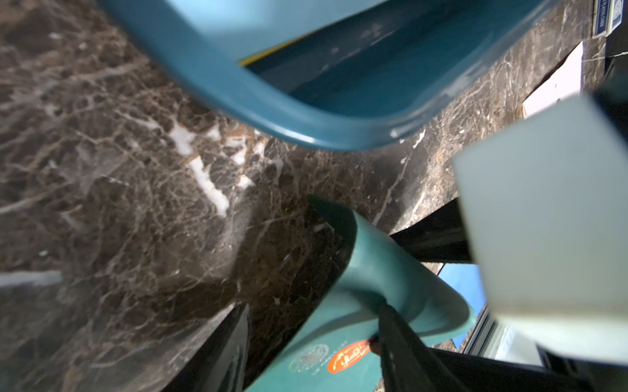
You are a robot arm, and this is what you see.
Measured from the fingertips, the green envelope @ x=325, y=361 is 3.0cm away.
